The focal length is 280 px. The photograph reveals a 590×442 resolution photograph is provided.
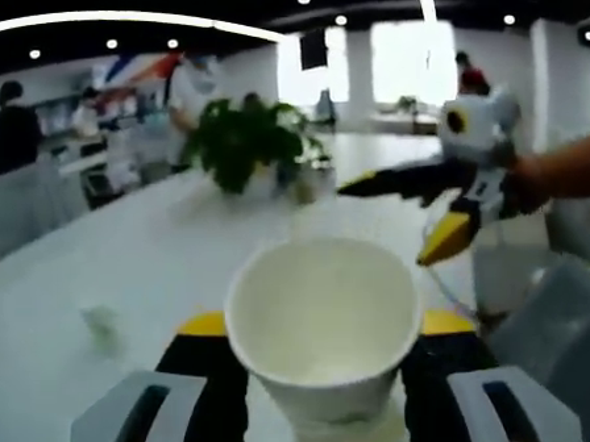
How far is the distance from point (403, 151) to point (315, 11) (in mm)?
4178

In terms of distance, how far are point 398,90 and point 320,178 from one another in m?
4.788

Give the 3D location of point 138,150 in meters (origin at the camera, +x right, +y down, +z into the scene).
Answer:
(-1.555, -0.648, 2.402)

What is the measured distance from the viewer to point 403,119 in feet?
9.880

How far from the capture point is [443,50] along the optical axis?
3.818 metres

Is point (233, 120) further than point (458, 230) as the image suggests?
Yes

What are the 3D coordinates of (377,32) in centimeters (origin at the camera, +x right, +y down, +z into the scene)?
(152.2, -357.1, 429.3)

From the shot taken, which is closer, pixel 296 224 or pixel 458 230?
pixel 458 230

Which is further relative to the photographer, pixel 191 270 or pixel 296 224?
pixel 296 224

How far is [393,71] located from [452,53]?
1216 mm

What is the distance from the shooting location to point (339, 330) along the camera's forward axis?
0.108m

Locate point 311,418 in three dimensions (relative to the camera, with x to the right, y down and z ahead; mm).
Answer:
(4, 75, 86)

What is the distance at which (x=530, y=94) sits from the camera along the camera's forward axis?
3231 mm

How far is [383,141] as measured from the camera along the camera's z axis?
5.103 ft

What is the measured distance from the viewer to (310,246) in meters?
0.113

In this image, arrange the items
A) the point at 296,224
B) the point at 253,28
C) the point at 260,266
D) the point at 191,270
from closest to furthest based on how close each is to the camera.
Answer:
the point at 260,266 → the point at 191,270 → the point at 296,224 → the point at 253,28

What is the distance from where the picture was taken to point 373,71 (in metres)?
4.667

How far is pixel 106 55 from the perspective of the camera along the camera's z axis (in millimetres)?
3605

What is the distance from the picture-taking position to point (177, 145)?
54.79 inches

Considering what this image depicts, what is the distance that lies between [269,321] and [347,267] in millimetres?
37

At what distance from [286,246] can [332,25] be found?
601.2 centimetres

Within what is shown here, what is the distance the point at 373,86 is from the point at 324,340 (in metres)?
5.555

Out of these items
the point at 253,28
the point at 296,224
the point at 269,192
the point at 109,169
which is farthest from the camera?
the point at 253,28
